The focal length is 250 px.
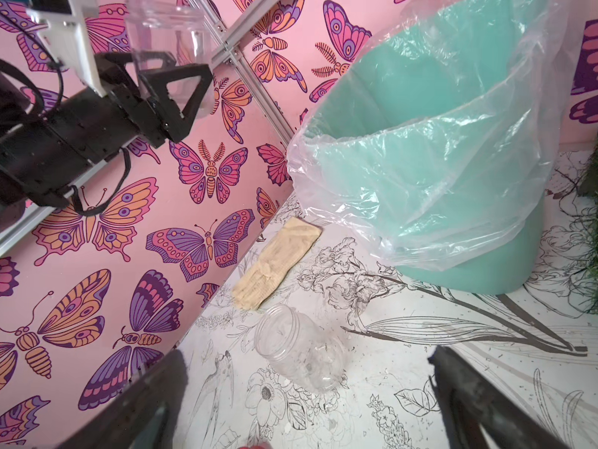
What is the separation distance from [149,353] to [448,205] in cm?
78.7

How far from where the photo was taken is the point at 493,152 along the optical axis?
0.16 meters

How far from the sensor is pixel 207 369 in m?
0.53

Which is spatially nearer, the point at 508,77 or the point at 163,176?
the point at 508,77

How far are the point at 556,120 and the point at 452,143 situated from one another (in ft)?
0.24

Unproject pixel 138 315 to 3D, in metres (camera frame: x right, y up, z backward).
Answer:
(-0.406, -0.215, -0.662)

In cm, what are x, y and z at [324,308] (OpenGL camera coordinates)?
(4.6, -14.0, -45.1)

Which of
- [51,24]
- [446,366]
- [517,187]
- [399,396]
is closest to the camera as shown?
[446,366]

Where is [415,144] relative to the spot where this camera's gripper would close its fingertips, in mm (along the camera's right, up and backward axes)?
(78, 101, -78)

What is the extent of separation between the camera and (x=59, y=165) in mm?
242

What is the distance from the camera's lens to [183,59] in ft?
0.86

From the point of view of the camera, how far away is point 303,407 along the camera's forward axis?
1.203 feet

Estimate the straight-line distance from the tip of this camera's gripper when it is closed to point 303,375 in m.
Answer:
0.26

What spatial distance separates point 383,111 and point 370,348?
32.0 centimetres

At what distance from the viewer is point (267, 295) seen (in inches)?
21.56

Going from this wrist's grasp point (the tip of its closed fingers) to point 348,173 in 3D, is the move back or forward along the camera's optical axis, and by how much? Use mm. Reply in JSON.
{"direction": "forward", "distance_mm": 122}

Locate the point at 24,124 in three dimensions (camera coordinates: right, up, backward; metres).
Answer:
(-0.234, 0.079, -0.223)

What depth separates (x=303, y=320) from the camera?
321 mm

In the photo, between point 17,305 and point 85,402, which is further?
point 85,402

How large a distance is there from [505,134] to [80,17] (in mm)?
324

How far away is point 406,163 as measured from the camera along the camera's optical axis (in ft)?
0.60

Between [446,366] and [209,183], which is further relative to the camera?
[209,183]

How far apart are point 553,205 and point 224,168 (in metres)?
0.71

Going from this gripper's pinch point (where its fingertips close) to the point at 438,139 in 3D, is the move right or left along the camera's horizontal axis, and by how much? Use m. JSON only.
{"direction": "right", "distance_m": 0.089}

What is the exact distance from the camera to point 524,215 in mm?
188

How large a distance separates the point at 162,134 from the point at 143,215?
439mm

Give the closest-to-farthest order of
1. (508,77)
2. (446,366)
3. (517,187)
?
(446,366) < (508,77) < (517,187)
